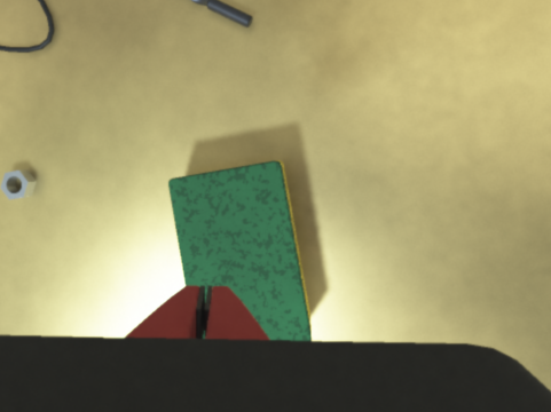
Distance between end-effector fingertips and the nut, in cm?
The nut is located 22.3 cm from the end effector's fingertips.
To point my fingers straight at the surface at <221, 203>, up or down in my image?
In image space, the end effector points at the surface at <221, 203> after moving up.
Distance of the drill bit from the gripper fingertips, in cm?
The Euclidean distance from the gripper fingertips to the drill bit is 20.5 cm.
